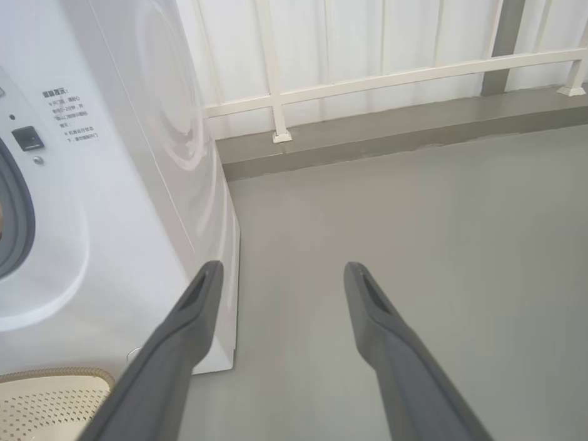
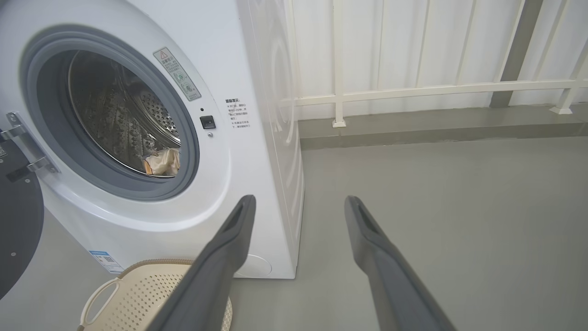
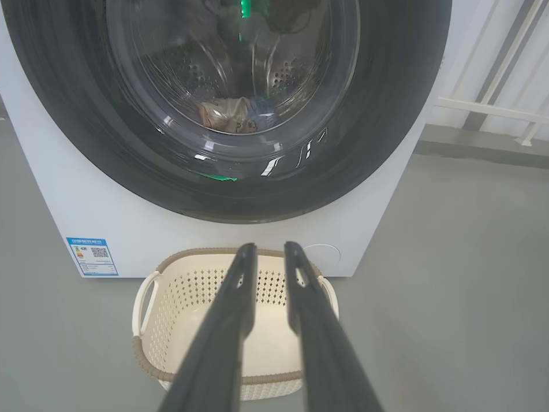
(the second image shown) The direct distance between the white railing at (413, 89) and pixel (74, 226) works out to 144.8cm.
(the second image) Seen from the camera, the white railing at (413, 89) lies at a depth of 113.9cm.
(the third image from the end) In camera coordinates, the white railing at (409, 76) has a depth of 117.7cm.
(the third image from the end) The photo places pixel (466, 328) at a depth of 57.9cm.
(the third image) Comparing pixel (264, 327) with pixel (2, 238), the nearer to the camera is pixel (264, 327).
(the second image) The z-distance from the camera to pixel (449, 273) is 58.7cm.
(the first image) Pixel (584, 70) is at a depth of 120.6cm.
